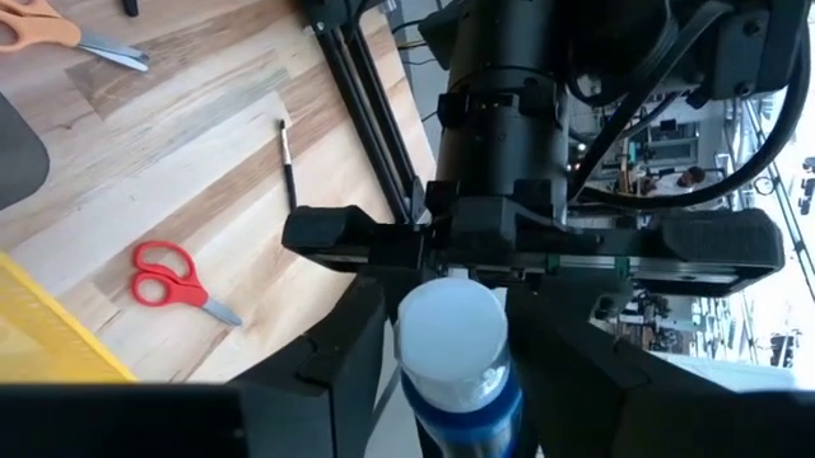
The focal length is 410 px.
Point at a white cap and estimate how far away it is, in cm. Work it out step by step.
Location: (453, 356)
Endpoints: (453, 279), (453, 411)
Span in the image = 411 - 279 = 132 px
Actual span: about 3.2 cm
Depth = focal length * actual span / span in the image = 410 * 3.2 / 132 = 9.9 cm
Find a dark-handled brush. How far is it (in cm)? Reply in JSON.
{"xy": [284, 135], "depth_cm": 48.2}
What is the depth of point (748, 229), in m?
0.126
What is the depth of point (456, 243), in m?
0.160
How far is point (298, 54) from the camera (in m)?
0.507
